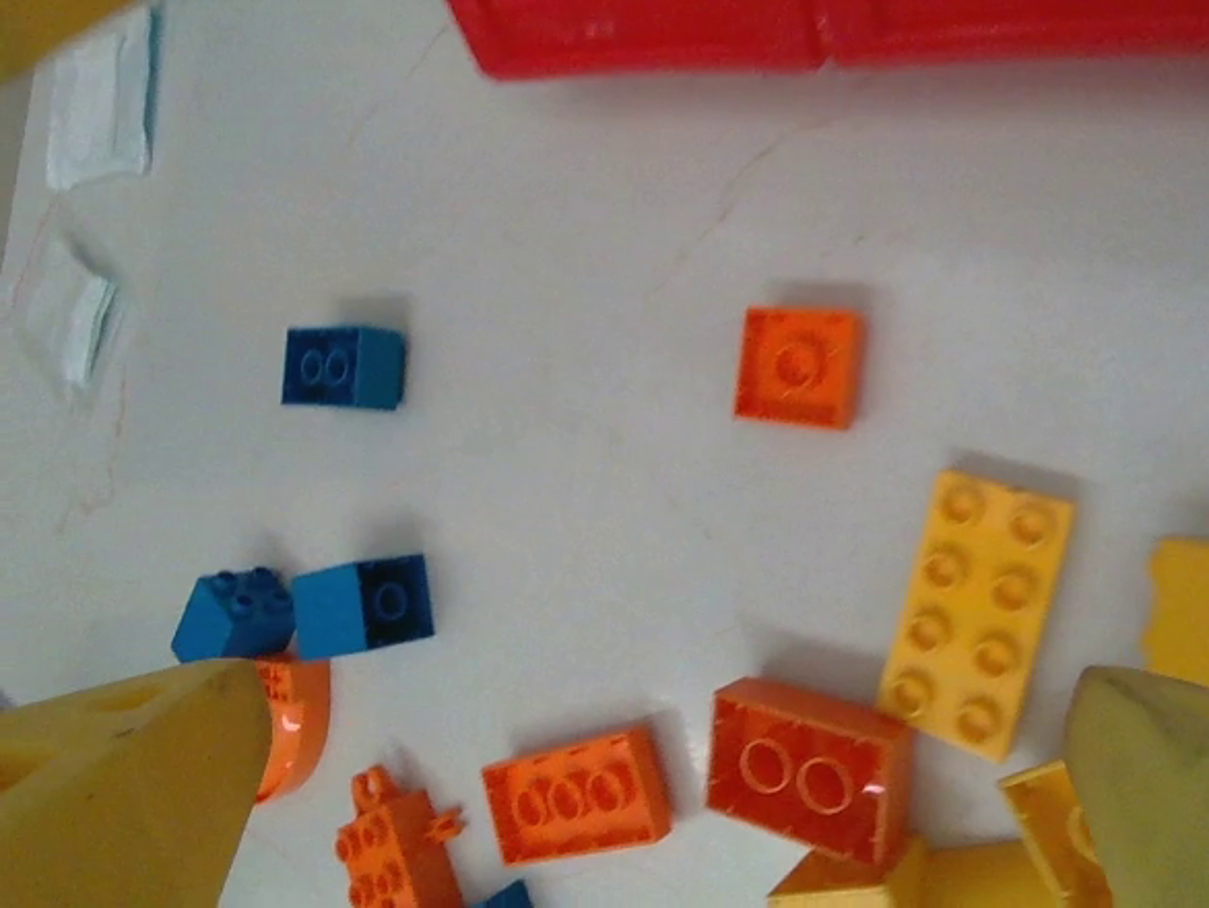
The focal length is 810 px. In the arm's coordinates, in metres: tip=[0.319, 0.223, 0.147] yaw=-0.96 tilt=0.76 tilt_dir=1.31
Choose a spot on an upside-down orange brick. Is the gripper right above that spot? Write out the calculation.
Upside-down orange brick: at (809, 766)
Where the gripper would land: (928, 591)
Offset right in the picture ≈ -0.028 m
Offset up in the picture ≈ -0.043 m
Picture right, in the arm's axes = (cos(yaw), sin(yaw)) = (cos(-0.96), sin(-0.96)) = (0.574, -0.819)
Picture up, in the arm's axes = (-sin(yaw), cos(yaw)) = (0.819, 0.574)
Move = offset right × picture right + offset up × picture up = -0.028 × (0.574, -0.819) + (-0.043) × (0.819, 0.574) = (-0.051, -0.002) m
New position = tip + move = (0.319, 0.223) + (-0.051, -0.002) = (0.268, 0.221) m
Distance to move = √((-0.051)² + (-0.002)²) = 0.051 m
Lined up (within 0.02 m)? 0.051 ≥ 0.02, so no
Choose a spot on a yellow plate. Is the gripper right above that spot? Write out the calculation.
Yellow plate: at (981, 609)
Where the gripper would land: (928, 591)
Offset right in the picture ≈ 0.012 m
Offset up in the picture ≈ -0.004 m
Picture right, in the arm's axes = (cos(yaw), sin(yaw)) = (cos(-0.96), sin(-0.96)) = (0.574, -0.819)
Picture up, in the arm's axes = (-sin(yaw), cos(yaw)) = (0.819, 0.574)
Move = offset right × picture right + offset up × picture up = 0.012 × (0.574, -0.819) + (-0.004) × (0.819, 0.574) = (0.004, -0.012) m
New position = tip + move = (0.319, 0.223) + (0.004, -0.012) = (0.323, 0.211) m
Distance to move = √(0.004² + (-0.012)²) = 0.013 m
Lined up (within 0.02 m)? 0.013 < 0.02, so yes
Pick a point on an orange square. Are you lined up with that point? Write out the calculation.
Orange square: at (799, 364)
Where the gripper would land: (928, 591)
Offset right in the picture ≈ -0.034 m
Offset up in the picture ≈ 0.059 m
Picture right, in the arm's axes = (cos(yaw), sin(yaw)) = (cos(-0.96), sin(-0.96)) = (0.574, -0.819)
Picture up, in the arm's axes = (-sin(yaw), cos(yaw)) = (0.819, 0.574)
Move = offset right × picture right + offset up × picture up = -0.034 × (0.574, -0.819) + 0.059 × (0.819, 0.574) = (0.029, 0.062) m
New position = tip + move = (0.319, 0.223) + (0.029, 0.062) = (0.348, 0.285) m
Distance to move = √(0.029² + 0.062²) = 0.068 m
Lined up (within 0.02 m)? 0.068 ≥ 0.02, so no
